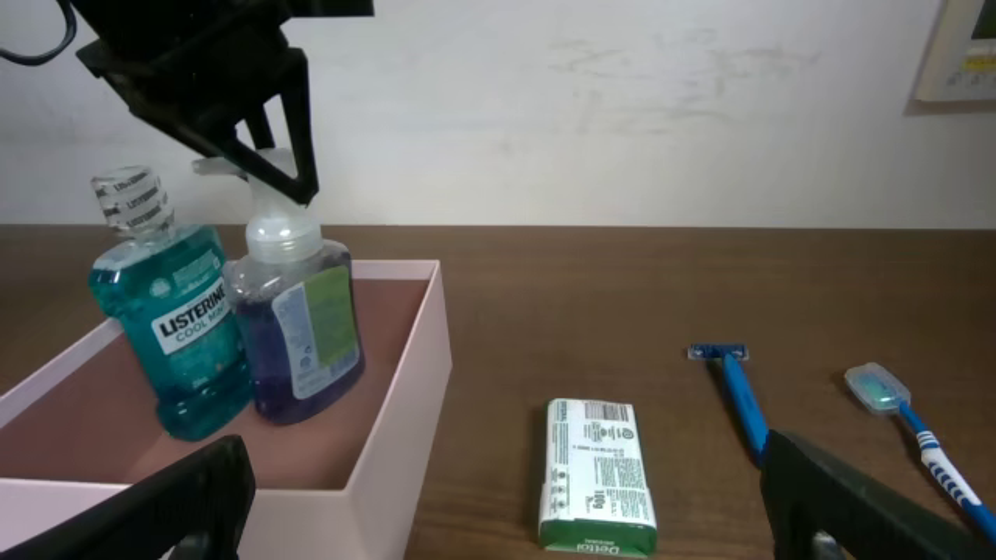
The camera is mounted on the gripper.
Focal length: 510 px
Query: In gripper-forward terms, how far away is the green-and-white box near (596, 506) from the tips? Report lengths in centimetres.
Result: roughly 10.7 centimetres
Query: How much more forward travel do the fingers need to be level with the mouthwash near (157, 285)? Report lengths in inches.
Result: roughly 7.2 inches
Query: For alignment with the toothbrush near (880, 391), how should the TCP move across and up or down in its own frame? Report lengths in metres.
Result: right 0.251 metres, down 0.132 metres
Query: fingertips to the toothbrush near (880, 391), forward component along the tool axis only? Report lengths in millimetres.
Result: roughly 197 millimetres
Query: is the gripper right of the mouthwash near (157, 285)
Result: yep
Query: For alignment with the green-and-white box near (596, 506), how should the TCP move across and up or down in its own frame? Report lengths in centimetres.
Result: right 5.0 centimetres, down 13.4 centimetres
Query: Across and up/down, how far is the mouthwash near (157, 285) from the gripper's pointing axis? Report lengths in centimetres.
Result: left 19.2 centimetres, down 5.1 centimetres
